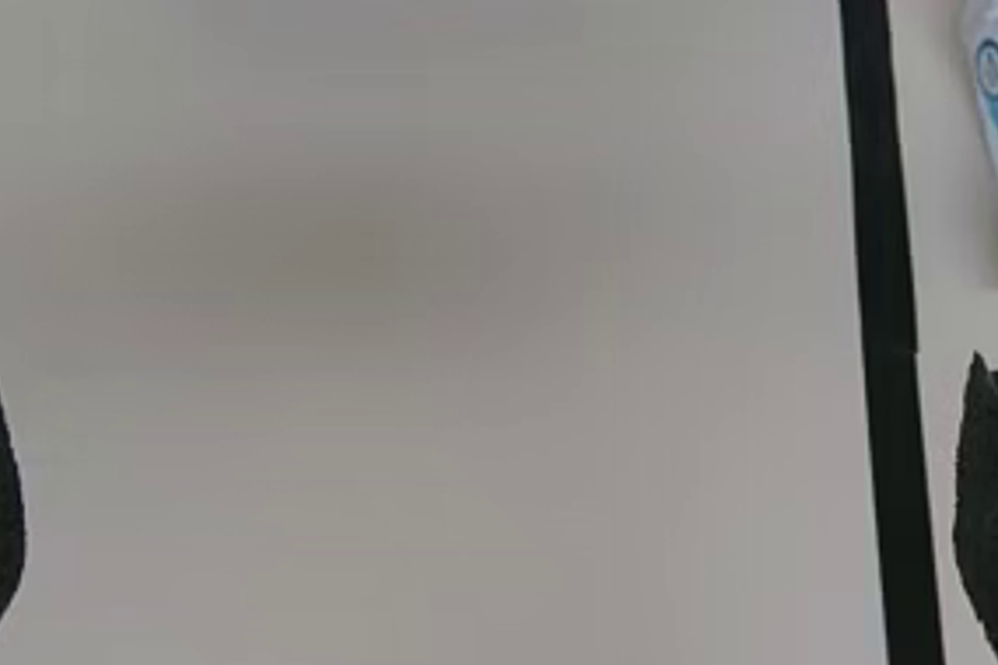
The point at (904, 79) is 0cm above the work surface.
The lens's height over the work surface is 43cm.
